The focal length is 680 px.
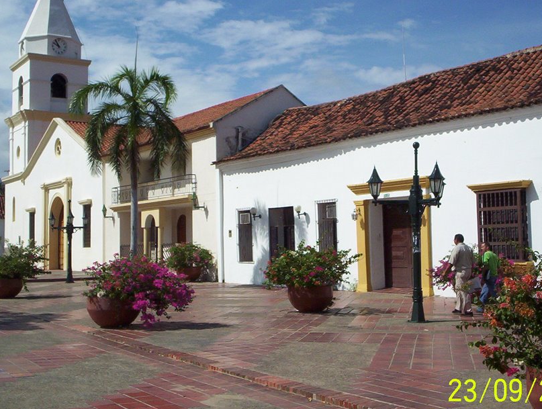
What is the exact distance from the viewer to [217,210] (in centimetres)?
2356

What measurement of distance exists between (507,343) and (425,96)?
546 inches

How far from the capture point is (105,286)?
11373mm

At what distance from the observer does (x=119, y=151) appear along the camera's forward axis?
24.3 meters

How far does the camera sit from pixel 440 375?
7365mm

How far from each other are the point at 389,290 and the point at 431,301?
2.55 m

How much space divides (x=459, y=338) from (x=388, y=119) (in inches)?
363

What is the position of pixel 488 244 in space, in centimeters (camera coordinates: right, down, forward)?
(450, 83, 1388)

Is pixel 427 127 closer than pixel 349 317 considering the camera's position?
No

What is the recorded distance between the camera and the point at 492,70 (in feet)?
56.1

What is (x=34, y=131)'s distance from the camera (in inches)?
1558

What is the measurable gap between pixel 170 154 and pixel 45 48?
18.3 meters

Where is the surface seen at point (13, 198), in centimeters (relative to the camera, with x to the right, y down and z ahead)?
(-1627, -39, 4318)

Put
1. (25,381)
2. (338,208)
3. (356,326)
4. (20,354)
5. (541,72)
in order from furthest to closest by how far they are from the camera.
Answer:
(338,208) → (541,72) → (356,326) → (20,354) → (25,381)

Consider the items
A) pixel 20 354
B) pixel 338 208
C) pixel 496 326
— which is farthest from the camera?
pixel 338 208

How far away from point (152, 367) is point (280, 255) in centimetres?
527

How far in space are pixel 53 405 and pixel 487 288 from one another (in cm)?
841

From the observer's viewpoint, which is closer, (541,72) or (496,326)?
(496,326)

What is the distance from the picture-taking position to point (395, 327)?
1112cm

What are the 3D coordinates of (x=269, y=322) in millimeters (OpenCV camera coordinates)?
(-23, 2142, 12372)

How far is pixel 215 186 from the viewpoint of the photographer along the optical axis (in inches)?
934

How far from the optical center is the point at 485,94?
15.9 metres

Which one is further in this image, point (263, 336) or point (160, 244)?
point (160, 244)
